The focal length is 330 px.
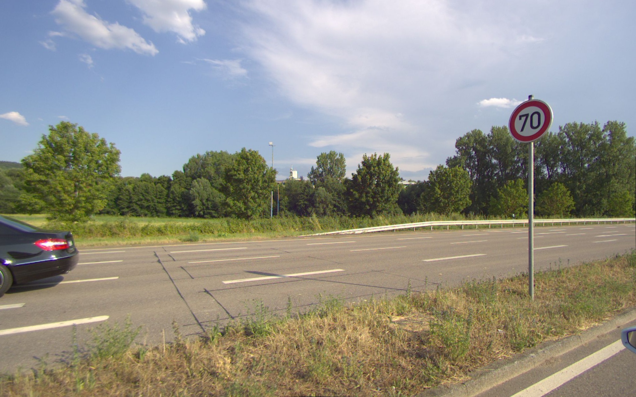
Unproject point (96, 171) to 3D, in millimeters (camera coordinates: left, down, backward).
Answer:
(18308, -2327, -26671)

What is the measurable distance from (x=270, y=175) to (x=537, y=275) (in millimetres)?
29364

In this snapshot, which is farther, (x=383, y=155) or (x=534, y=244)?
(x=383, y=155)

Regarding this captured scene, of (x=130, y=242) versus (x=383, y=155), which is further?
(x=383, y=155)

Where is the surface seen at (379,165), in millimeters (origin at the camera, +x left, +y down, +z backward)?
(-7200, -4112, -39975)

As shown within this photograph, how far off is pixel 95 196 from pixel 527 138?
30.9m

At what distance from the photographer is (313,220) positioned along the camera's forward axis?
83.5ft

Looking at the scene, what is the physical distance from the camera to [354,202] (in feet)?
130

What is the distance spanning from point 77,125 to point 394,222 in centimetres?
2676

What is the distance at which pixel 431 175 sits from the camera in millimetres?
48670

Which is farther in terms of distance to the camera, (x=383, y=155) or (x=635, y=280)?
(x=383, y=155)

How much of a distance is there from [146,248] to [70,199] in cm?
1717

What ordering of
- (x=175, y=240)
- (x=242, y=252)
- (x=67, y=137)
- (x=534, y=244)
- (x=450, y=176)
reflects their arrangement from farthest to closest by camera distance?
(x=450, y=176) → (x=67, y=137) → (x=175, y=240) → (x=534, y=244) → (x=242, y=252)

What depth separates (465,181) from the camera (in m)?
47.3

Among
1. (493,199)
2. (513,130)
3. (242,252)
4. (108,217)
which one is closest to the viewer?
(513,130)

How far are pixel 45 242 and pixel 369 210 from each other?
36.1 meters

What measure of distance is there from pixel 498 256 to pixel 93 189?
29640mm

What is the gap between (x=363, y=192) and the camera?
3973cm

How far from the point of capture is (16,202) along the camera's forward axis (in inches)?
978

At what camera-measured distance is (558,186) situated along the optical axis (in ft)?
209

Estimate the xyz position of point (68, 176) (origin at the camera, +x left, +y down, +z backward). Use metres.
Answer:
(19.73, -1.87, -25.56)

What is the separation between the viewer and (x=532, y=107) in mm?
4797

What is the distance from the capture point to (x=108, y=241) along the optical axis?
14448 millimetres
